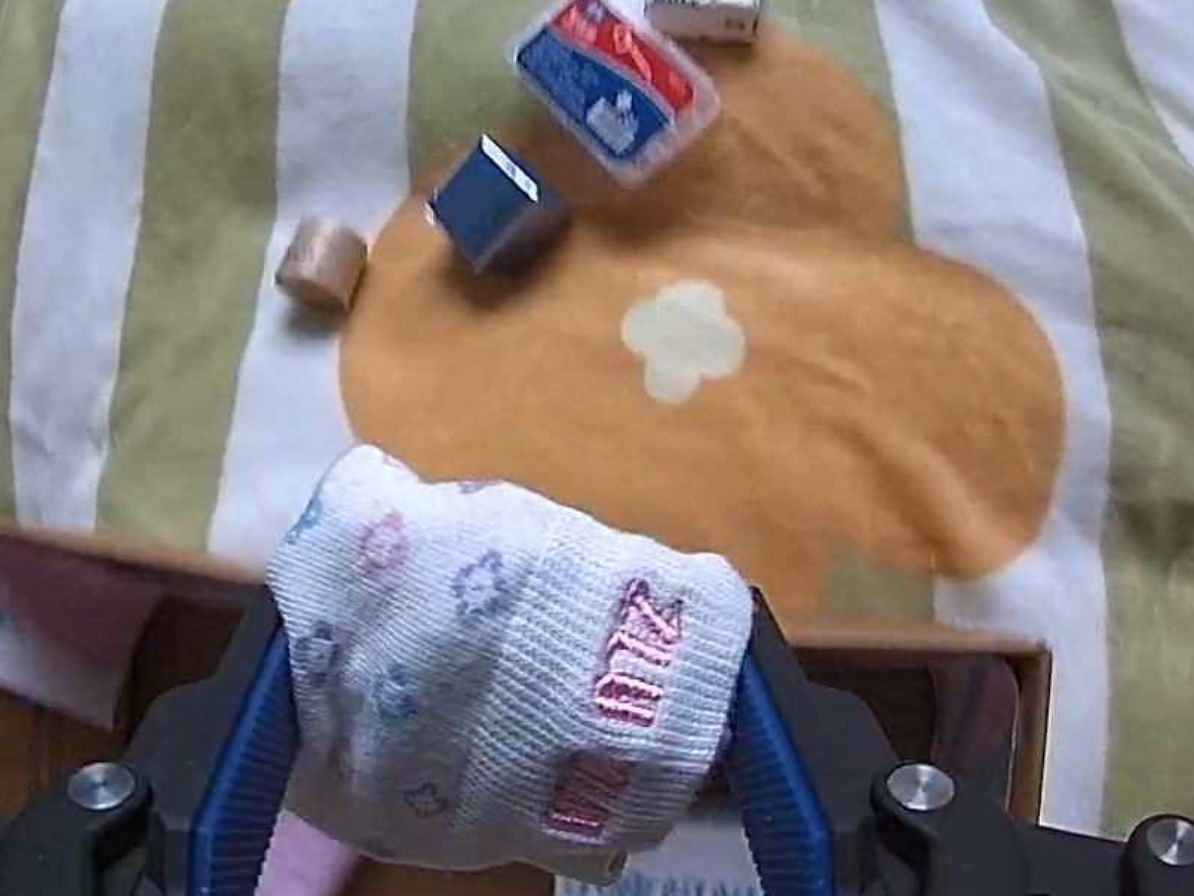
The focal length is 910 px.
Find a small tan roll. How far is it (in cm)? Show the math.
Position in the image: (325, 264)
Edge pixels: (303, 312), (340, 223)
Apparent span = √((340 - 303)² + (312 - 223)²) = 96 px
True span ≈ 4.1 cm
Distance = focal length × true span / apparent span = 910 × 4.1 / 96 = 38.9 cm
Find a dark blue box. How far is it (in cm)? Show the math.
Position in the image: (499, 212)
Edge pixels: (449, 175), (537, 251)
Apparent span = √((537 - 449)² + (251 - 175)²) = 116 px
True span ≈ 4.6 cm
Distance = focal length × true span / apparent span = 910 × 4.6 / 116 = 36.1 cm
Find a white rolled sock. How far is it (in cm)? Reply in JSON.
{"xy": [503, 683], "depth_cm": 9.6}
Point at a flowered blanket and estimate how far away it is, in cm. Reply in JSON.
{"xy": [1171, 334], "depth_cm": 27.5}
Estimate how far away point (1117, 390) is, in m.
0.276
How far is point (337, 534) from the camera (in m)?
0.107
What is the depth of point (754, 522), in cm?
29.7
